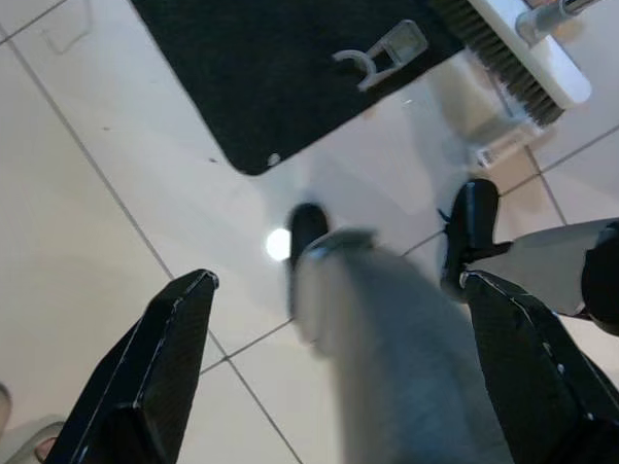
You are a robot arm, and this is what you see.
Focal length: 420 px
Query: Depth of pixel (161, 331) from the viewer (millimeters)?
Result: 80 mm.
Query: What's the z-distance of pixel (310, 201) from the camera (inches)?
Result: 25.8 in.
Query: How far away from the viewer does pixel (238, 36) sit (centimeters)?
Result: 59.6 cm.
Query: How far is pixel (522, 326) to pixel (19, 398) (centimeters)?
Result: 81.2 cm.
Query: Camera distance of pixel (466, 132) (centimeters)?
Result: 64.3 cm.
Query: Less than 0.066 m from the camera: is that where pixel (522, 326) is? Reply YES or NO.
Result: NO.
